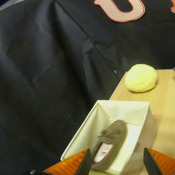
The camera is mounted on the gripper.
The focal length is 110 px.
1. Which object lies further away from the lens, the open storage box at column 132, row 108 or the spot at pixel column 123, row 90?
I think the spot at pixel column 123, row 90.
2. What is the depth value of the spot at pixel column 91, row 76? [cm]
About 94.9 centimetres.
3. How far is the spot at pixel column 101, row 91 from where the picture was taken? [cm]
Roughly 103.1 centimetres from the viewpoint.
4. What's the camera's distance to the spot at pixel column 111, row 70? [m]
It's 1.001 metres away.
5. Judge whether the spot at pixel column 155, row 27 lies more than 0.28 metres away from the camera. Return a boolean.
True
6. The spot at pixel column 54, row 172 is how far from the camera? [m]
Close to 0.077 metres.
